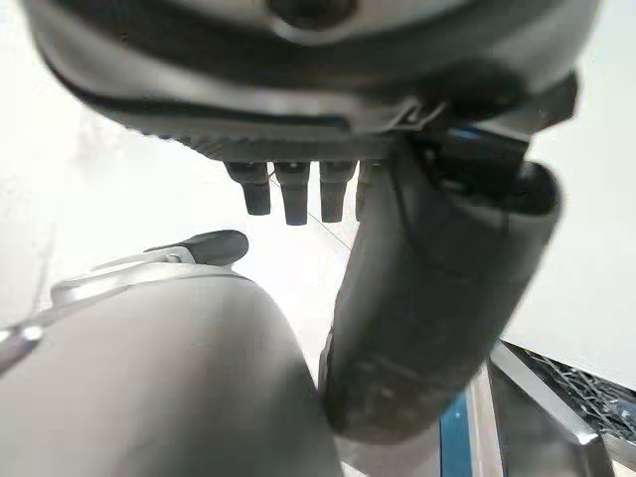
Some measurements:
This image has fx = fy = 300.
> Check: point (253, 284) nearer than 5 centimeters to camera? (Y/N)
N
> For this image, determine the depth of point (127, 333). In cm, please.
approximately 8 centimeters
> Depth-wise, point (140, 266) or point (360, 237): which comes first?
point (360, 237)
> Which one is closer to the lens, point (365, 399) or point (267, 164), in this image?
point (365, 399)
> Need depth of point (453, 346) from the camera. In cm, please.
approximately 6 centimeters
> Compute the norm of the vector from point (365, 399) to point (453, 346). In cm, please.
approximately 3 centimeters
